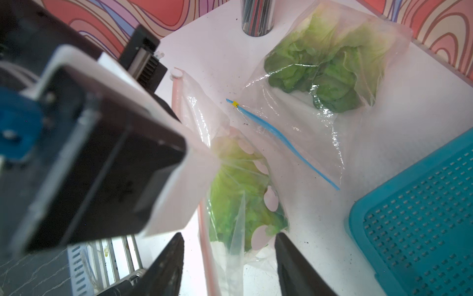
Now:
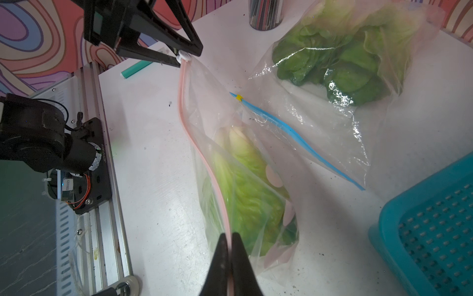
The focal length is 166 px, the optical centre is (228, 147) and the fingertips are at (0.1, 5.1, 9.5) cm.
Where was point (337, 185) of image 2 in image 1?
[319, 183]
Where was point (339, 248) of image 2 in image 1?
[321, 237]
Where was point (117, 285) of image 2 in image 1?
[129, 278]
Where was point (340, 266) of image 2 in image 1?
[321, 251]
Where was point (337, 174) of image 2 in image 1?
[319, 175]
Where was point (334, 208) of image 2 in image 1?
[317, 203]
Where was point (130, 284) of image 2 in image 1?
[141, 276]
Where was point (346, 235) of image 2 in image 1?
[326, 225]
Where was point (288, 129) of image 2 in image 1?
[279, 134]
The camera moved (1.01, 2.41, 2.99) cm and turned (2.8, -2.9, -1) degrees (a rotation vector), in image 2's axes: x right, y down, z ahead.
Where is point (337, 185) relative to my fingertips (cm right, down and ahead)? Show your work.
In image 1: (319, 183)
Lens distortion: small
Without the rotation = (319, 183) rotated by (-2.8, 2.9, 1) degrees = (331, 195)
Parallax in y = 195 - 185 = 10 px
Pixels from centre = 195 - 147 = 48 px
Depth = (focal length * move down - pixels from centre * move ahead) / parallax = (166 * 2.41 - 48 * 2.99) / 10 = (400.06 - 143.52) / 10 = 256.54 / 10 = 25.7 cm
Right of the camera ≈ 16.9 cm
Down from the camera ≈ 5.4 cm
From the fingertips = (right, down, depth) - fingertips = (16.9, 5.4, 25.7) - (0.1, 5.1, 9.5) = (16.8, 0.3, 16.2) cm
Between the fingers? no
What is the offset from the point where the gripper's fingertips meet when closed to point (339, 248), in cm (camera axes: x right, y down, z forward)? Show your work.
In image 1: (321, 237)
Lens distortion: small
Without the rotation = (321, 237) rotated by (-2.8, 2.9, 1) degrees = (334, 253)
Parallax in x = 334 - 339 = -5 px, too small to triangulate
Estimated depth ≈ 23.3 cm
Right of the camera ≈ 15.7 cm
Down from the camera ≈ 13.3 cm
From the fingertips = (right, down, depth) - fingertips = (15.7, 13.3, 23.3) - (0.1, 5.1, 9.5) = (15.6, 8.2, 13.8) cm
Between the fingers? no
